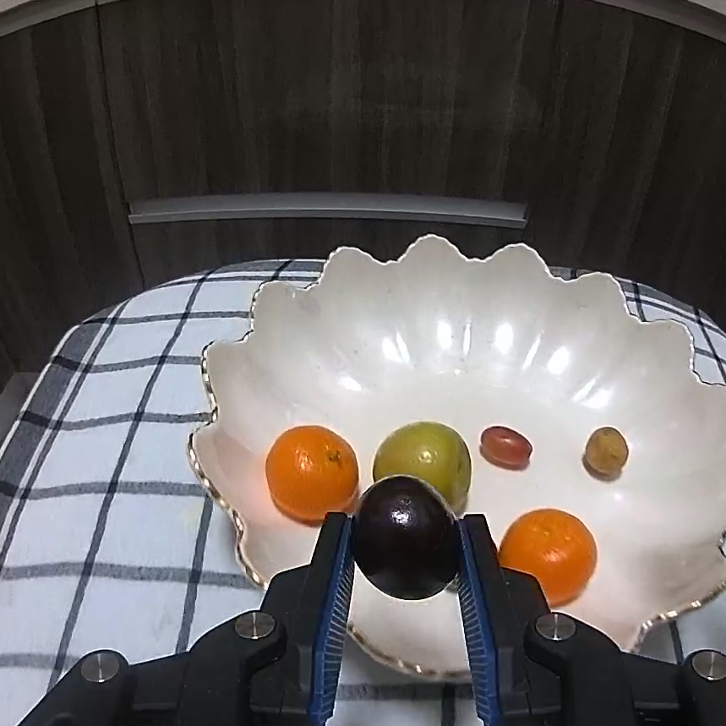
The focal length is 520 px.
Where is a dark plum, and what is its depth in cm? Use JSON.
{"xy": [405, 537], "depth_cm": 10.9}
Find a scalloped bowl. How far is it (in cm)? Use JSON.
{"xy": [579, 322], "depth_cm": 33.2}
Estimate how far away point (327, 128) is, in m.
0.604
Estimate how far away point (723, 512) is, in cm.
21.1
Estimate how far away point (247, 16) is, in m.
0.484
